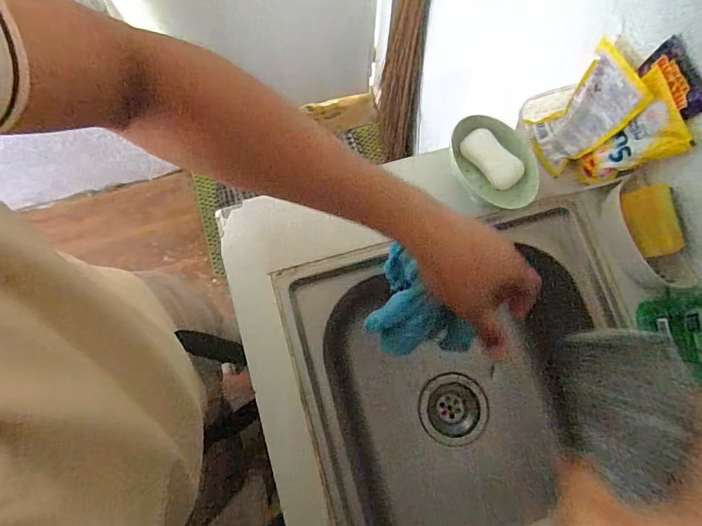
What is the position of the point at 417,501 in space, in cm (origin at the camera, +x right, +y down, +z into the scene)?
(9.7, 34.6, 62.4)

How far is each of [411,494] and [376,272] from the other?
1.141ft

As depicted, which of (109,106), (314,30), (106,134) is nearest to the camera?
(109,106)

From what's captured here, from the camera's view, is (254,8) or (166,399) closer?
(166,399)

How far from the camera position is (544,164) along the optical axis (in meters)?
0.541

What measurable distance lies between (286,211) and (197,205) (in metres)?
0.916

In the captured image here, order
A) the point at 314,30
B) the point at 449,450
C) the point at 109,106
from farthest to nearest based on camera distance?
the point at 314,30 → the point at 449,450 → the point at 109,106

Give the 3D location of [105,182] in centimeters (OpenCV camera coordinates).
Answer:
(-75.3, -24.8, 132.4)

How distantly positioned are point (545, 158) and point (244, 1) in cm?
102.7

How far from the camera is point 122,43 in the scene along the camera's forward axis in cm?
27.5

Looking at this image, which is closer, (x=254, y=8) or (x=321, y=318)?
(x=321, y=318)

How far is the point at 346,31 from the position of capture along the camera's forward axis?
128.8cm

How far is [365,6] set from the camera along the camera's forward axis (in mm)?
1221

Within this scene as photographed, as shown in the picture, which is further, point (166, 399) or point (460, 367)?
point (460, 367)

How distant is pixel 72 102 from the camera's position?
0.903 feet

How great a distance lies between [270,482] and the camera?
876mm

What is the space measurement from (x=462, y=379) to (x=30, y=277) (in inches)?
24.27

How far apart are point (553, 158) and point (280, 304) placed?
1.258 feet

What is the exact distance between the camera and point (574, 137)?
51.6 cm

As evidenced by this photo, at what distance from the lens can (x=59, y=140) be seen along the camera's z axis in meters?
1.063

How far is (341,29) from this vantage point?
50.51 inches

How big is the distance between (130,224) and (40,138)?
0.370 m

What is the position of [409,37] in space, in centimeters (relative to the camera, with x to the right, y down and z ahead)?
(13.8, -53.8, 102.6)
